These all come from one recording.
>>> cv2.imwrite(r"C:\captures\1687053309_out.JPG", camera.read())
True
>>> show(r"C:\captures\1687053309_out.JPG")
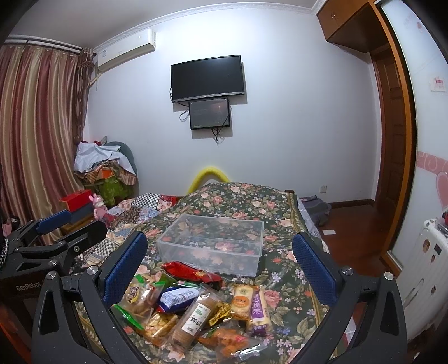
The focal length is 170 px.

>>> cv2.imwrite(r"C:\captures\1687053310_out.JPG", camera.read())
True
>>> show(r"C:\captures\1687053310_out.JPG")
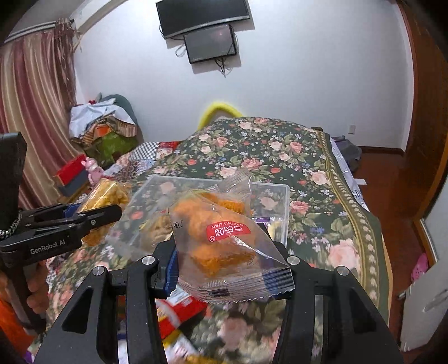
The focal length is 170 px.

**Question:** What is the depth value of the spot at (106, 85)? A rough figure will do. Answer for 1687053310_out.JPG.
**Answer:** 5 feet

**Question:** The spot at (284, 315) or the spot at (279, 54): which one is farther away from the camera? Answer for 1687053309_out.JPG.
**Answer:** the spot at (279, 54)

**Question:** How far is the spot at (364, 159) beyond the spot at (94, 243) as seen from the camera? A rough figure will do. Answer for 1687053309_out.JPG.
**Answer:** 5 feet

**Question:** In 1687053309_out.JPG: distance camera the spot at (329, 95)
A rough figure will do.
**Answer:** 4 feet

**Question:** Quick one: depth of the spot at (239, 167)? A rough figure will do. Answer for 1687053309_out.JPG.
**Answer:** 6 feet

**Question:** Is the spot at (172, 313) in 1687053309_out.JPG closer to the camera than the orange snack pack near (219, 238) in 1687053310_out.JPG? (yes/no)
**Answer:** no

